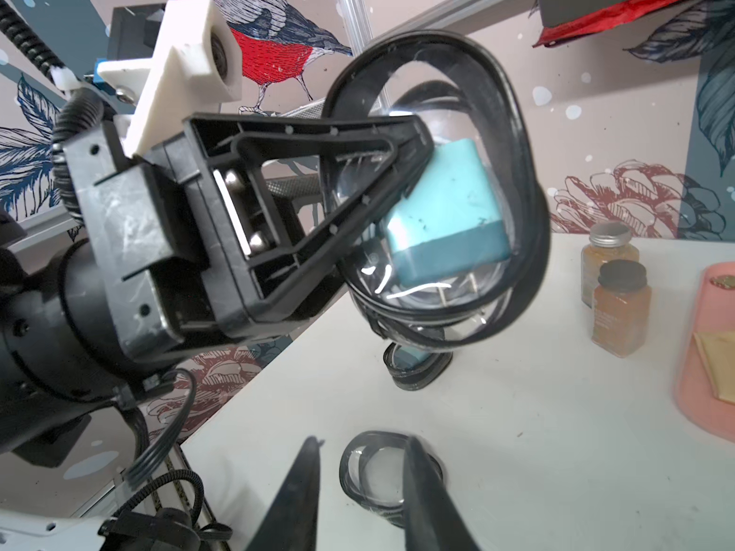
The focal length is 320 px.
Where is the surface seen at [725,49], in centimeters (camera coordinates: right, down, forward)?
(47.0, -27.7, 42.6)

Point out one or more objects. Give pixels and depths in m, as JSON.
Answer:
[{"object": "empty case", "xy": [375, 475], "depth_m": 0.383}, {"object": "teal charger", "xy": [446, 215], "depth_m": 0.111}]

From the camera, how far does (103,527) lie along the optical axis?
0.797ft

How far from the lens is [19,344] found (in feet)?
0.328

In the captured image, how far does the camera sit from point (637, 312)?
366 millimetres

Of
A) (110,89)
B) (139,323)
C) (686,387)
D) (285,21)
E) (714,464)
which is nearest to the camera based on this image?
(139,323)

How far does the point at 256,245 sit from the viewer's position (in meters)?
0.095

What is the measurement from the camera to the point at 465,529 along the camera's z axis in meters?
0.064

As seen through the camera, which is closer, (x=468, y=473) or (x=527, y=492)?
(x=527, y=492)

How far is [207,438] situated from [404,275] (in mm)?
548

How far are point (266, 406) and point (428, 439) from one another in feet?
0.922

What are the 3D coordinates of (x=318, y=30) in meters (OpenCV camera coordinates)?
(-0.103, -0.479, 0.659)

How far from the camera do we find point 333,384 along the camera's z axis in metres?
0.521

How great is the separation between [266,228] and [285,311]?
0.026m

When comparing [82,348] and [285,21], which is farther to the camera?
[285,21]

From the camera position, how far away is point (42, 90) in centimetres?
39.9

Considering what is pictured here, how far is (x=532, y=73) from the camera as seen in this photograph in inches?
22.49
